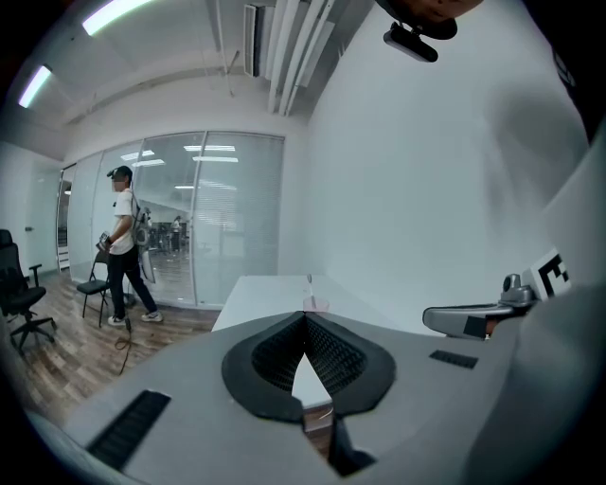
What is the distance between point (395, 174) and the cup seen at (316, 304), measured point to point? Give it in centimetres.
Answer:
About 55.6 cm.
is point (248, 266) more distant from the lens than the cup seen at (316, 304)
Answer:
yes
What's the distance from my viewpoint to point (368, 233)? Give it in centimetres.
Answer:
It's 63.3 cm away.
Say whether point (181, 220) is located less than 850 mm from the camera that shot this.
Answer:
no
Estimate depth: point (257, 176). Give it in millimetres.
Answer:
About 1665 mm.
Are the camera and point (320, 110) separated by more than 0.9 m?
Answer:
yes
